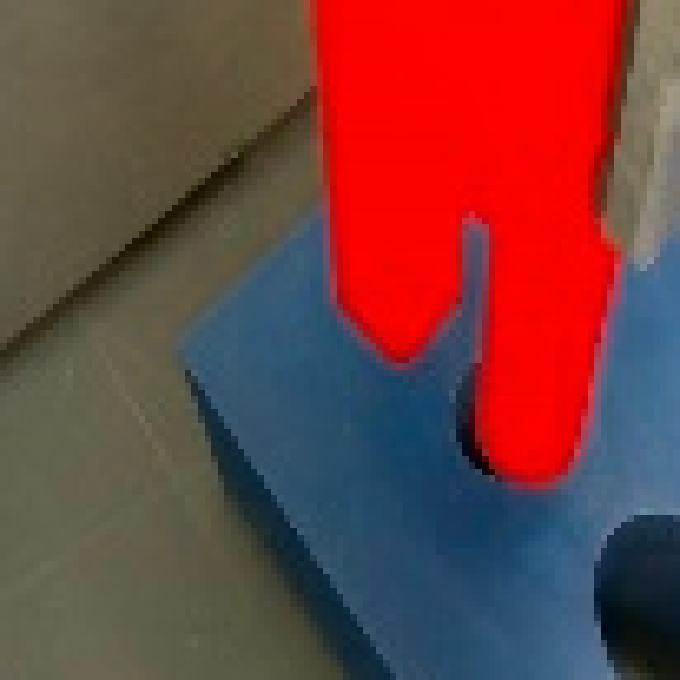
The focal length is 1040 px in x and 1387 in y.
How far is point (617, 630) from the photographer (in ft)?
0.786

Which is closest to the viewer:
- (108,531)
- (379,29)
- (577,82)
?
(577,82)

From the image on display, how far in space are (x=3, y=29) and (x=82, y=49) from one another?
2.1 centimetres

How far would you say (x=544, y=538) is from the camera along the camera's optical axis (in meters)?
0.202

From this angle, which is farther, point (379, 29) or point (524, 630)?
point (524, 630)

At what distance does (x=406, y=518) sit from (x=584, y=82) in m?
0.101

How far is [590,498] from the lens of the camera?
0.204 metres

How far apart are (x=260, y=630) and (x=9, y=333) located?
0.309 feet

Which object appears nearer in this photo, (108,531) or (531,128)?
(531,128)

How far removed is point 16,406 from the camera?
0.943 ft

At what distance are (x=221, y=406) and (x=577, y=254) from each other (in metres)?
0.101

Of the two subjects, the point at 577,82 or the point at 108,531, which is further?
the point at 108,531

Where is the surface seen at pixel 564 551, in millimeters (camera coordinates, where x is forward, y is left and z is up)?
(200, -44, -31)

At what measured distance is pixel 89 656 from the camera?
0.842 feet

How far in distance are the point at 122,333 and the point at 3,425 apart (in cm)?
3.6

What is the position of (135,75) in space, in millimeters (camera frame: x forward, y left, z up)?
(292, 57, 56)

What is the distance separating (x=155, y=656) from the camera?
25.5 centimetres

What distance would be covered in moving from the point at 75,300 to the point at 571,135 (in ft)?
0.660

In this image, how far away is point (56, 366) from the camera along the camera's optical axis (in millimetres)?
291

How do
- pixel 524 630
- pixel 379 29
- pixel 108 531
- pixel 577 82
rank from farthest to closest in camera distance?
pixel 108 531 > pixel 524 630 > pixel 379 29 > pixel 577 82

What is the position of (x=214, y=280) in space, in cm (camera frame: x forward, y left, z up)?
(29.7, 3.5, 1.3)

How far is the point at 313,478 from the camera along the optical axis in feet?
0.698

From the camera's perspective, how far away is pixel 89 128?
289 millimetres
